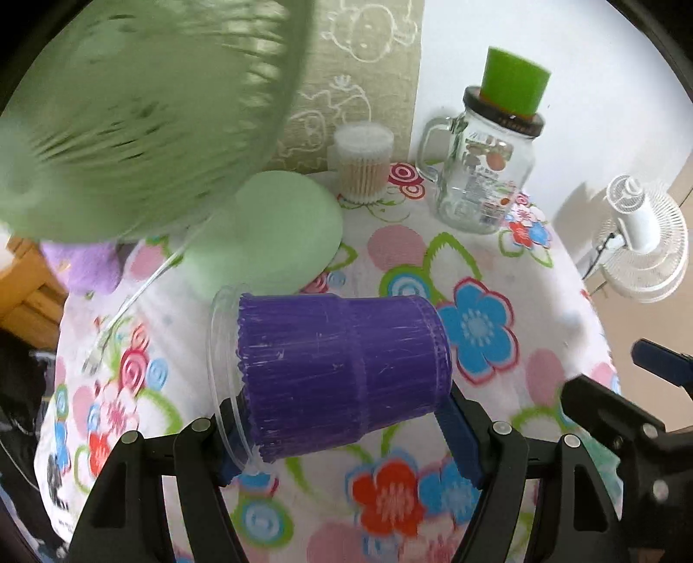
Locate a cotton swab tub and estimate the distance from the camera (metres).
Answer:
(363, 165), 0.232 metres

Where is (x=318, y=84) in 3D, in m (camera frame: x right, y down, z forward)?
(-0.032, -0.228, 0.208)

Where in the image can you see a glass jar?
[484,173]

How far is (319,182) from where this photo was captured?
0.296 meters

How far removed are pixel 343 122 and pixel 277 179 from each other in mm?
103

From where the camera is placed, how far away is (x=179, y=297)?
233 millimetres

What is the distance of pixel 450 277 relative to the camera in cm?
23.6

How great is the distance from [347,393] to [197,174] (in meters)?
0.093

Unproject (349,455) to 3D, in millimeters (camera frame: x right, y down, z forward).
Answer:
(0, 114, 173)

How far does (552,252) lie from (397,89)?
26.5 centimetres

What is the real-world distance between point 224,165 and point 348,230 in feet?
0.607

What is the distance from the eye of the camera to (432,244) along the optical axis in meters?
0.253

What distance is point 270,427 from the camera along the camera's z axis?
0.069 m

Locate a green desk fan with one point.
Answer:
(143, 108)

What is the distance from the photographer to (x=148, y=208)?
7.9 centimetres

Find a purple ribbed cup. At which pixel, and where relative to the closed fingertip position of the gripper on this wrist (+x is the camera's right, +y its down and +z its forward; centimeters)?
[342,373], offset (-0.2, -1.4, -5.4)

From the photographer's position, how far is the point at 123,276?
249 millimetres

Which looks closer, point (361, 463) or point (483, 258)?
point (361, 463)

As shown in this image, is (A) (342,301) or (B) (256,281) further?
(B) (256,281)

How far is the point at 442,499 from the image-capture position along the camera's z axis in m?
0.153

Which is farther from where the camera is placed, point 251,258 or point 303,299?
point 251,258
